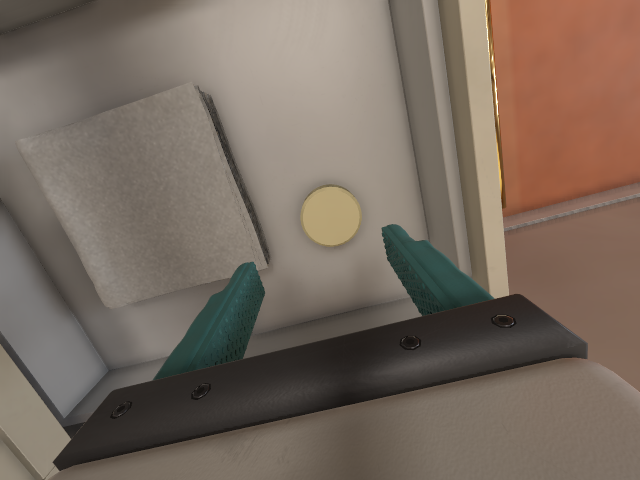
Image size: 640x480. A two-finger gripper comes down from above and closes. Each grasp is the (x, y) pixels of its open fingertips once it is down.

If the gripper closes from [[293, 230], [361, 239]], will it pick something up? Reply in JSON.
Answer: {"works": true}

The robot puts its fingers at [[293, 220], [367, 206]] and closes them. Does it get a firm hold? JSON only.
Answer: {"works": true}

